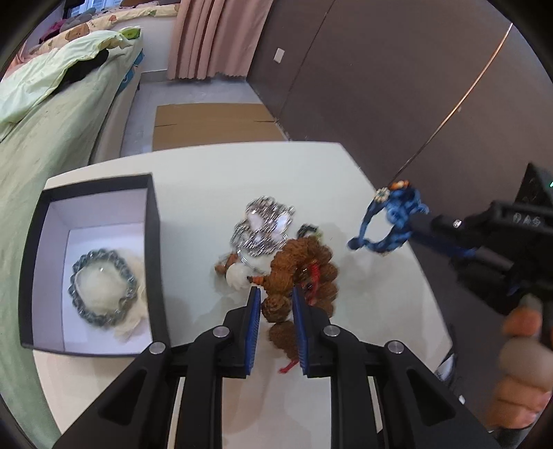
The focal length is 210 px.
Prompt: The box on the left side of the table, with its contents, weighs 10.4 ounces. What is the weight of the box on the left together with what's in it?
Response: The box and its contents weigh 10.4 ounces.

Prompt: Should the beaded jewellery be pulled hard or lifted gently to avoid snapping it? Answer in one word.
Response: Gently

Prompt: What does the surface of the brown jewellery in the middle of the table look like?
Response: It is bumpy, made up of many small beads.

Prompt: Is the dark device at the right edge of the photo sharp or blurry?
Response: Somewhat blurry

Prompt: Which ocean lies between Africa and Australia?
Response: The Indian Ocean lies between Africa and Australia.

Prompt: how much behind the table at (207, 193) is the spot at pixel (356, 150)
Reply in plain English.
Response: The spot at pixel (356, 150) is farther by 494 millimeters.

